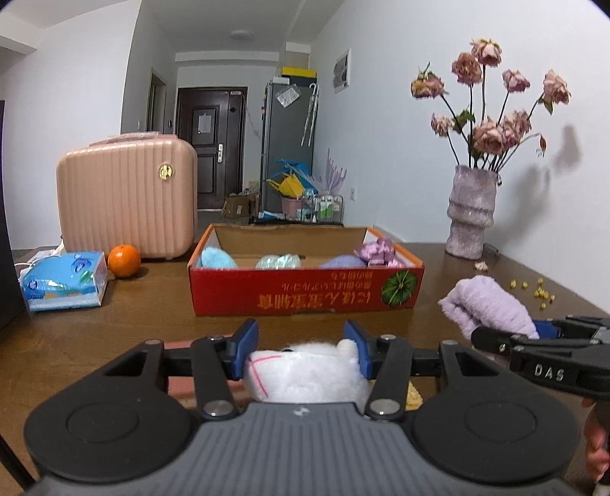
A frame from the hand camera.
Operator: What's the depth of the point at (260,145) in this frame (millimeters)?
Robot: 4535 millimeters.
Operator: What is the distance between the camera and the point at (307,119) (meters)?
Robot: 2.903 meters.
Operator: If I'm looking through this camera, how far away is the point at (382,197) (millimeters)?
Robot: 1602 millimeters.
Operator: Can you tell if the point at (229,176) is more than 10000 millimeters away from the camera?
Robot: Nope.
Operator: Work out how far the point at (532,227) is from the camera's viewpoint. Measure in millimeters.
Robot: 635 millimeters.
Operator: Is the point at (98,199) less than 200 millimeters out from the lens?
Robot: Nope.
